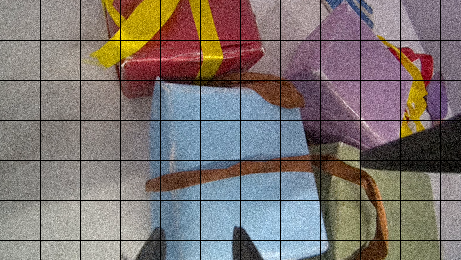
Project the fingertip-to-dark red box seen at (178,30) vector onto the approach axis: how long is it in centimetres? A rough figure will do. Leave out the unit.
12
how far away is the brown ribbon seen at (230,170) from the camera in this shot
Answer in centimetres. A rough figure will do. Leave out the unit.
14
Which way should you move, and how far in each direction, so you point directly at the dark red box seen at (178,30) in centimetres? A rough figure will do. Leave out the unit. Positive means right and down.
-2, -8
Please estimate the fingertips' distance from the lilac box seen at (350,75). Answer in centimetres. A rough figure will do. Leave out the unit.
23
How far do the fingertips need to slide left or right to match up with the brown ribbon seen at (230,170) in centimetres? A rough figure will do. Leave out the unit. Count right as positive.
2
